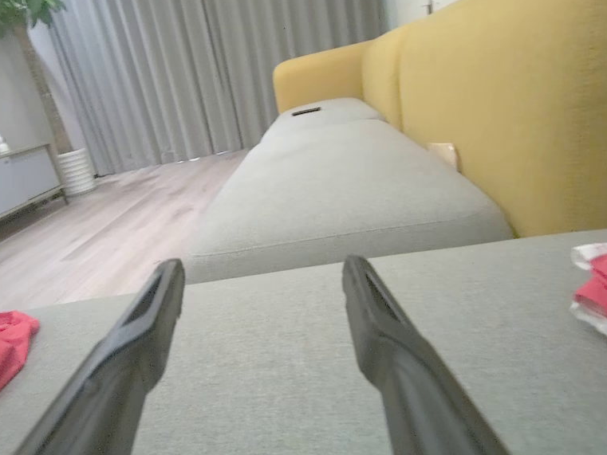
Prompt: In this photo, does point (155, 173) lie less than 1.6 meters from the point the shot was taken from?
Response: Nope

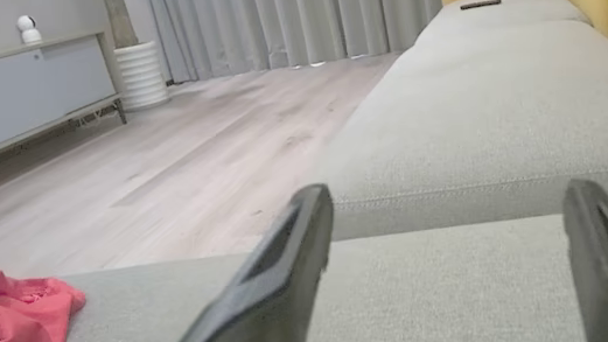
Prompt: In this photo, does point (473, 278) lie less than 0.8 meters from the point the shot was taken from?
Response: Yep

